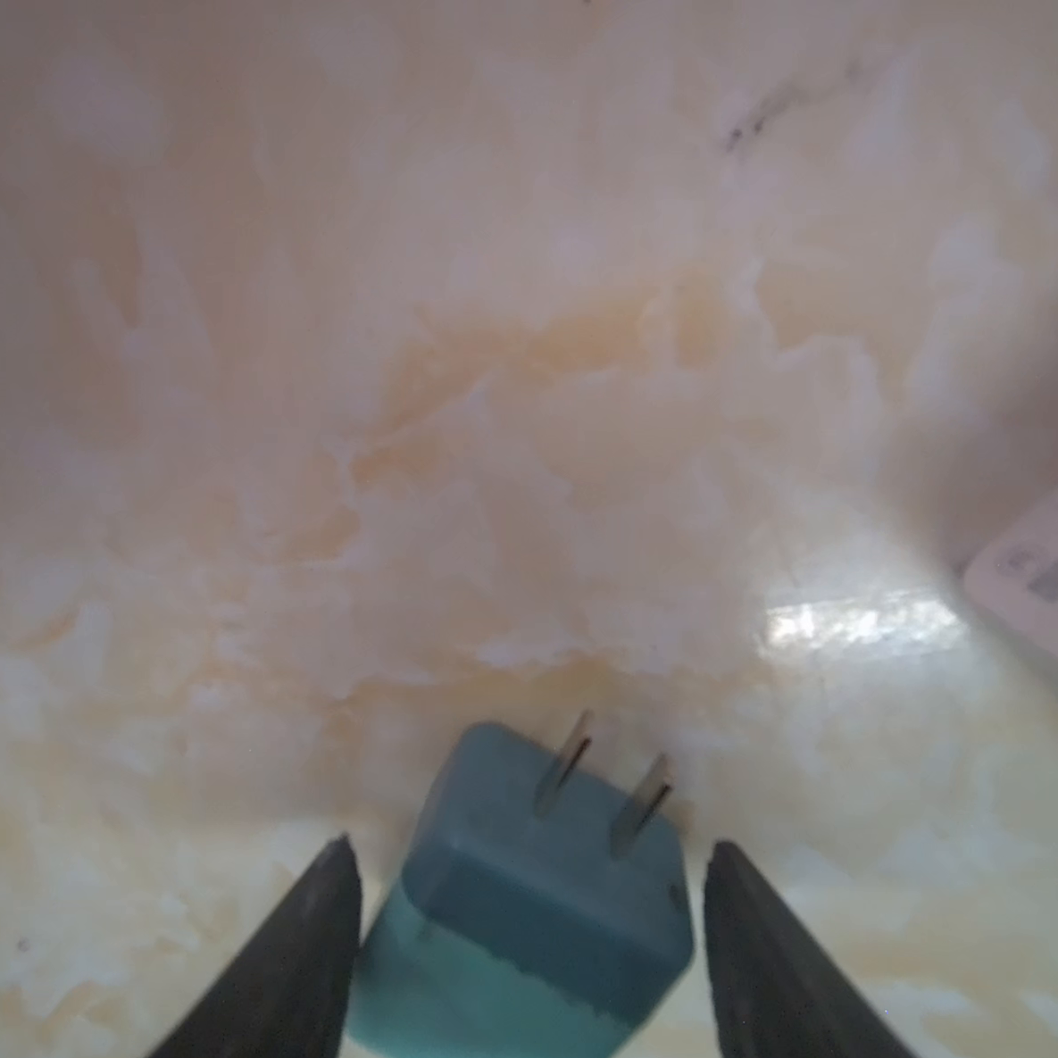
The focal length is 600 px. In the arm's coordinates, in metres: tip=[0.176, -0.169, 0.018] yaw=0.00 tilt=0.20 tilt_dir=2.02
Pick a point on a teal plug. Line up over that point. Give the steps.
Teal plug: pixel (533, 917)
Where the gripper would land: (530, 873)
Offset right in the picture ≈ 0.002 m
Offset up in the picture ≈ 0.006 m (measured in the arm's xy plane; from this camera angle, the point appears below the landing spot)
Picture right, in the arm's axes = (cos(yaw), sin(yaw)) = (cos(0.00), sin(0.00)) = (1.000, 0.000)
Picture up, in the arm's axes = (-sin(yaw), cos(yaw)) = (0.000, 1.000)
Move = offset right × picture right + offset up × picture up = 0.002 × (1.000, 0.000) + 0.006 × (0.000, 1.000) = (0.002, 0.006) m
Target = tip + move = (0.176, -0.169) + (0.002, 0.006) = (0.178, -0.163) m
Length of the move = √(0.002² + 0.006²) = 0.006 m
Already lined up (within 0.02 m)? 0.006 < 0.02, so yes
